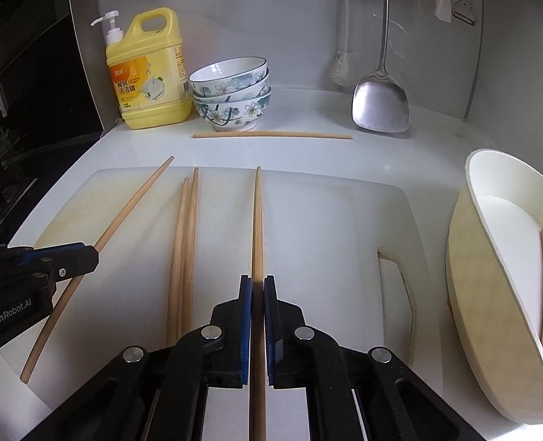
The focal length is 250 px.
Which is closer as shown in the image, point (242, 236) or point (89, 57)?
point (242, 236)

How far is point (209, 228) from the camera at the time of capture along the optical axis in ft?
0.656

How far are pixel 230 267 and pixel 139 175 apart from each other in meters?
0.181

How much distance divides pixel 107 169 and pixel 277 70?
1.086 ft

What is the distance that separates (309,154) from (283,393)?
10.59 inches

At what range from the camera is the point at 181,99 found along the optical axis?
375 mm

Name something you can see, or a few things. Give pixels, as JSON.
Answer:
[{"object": "tub", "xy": [495, 315]}]

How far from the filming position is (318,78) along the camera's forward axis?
0.390 metres

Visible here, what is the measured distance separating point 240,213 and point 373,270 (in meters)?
0.119

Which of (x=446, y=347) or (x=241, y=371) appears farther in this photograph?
(x=446, y=347)

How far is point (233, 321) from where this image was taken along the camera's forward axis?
3.29 inches

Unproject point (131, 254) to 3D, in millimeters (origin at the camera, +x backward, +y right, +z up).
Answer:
(-182, -117, -28)

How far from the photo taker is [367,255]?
182 millimetres

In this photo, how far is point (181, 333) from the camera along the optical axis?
0.136 meters

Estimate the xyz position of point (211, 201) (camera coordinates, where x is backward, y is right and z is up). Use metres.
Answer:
(-0.223, -0.056, 0.018)

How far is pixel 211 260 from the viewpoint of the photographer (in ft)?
0.585

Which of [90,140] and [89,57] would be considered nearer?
[89,57]

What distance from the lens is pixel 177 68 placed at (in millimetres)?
335
